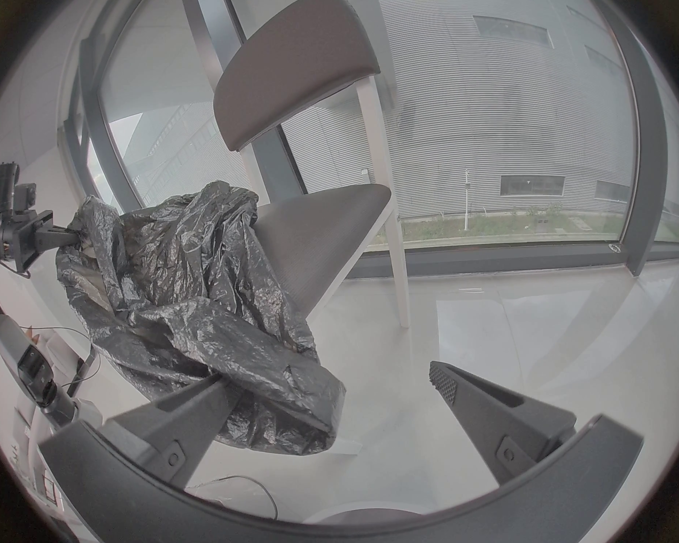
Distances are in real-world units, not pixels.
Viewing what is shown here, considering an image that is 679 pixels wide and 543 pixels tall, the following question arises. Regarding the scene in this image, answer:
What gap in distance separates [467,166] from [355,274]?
1.850 feet

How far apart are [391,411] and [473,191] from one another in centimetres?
66.3

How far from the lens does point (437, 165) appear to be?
19.25 inches

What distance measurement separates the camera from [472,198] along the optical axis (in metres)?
0.51

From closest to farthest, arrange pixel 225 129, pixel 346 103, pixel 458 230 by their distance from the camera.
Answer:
pixel 225 129 < pixel 346 103 < pixel 458 230

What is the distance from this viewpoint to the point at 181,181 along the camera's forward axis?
2.390 feet

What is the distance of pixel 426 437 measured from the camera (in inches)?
11.42

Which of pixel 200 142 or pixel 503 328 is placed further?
pixel 200 142

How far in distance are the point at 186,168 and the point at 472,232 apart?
125.1cm

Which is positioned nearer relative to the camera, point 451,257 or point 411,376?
point 411,376

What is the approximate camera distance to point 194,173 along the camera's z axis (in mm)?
682

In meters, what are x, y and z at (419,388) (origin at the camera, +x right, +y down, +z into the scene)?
(0.191, 0.277, 0.385)

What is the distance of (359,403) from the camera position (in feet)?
1.30

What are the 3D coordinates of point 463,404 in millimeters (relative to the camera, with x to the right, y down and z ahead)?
(52, 55, 59)

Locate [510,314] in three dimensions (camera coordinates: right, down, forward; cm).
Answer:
(50.4, 12.6, 43.0)

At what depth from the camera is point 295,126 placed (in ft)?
1.70

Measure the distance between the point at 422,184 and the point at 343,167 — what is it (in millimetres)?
259

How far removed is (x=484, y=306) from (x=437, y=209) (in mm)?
346

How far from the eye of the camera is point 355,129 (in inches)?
19.06

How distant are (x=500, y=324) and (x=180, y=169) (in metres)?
1.44

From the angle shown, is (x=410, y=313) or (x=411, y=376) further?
(x=410, y=313)

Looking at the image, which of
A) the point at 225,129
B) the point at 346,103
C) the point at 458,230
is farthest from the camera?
the point at 458,230

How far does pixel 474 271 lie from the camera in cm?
59.5
